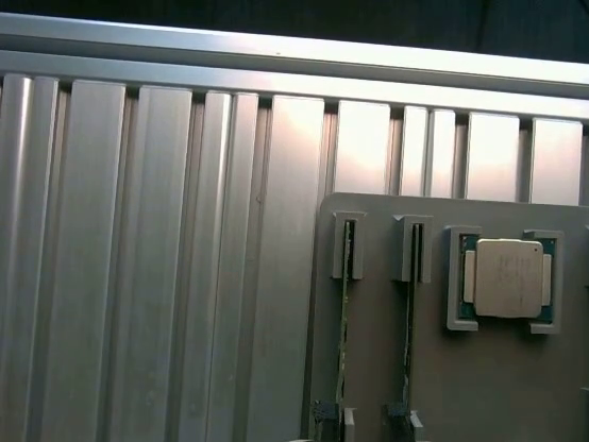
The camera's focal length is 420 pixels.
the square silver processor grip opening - 3.8 cm
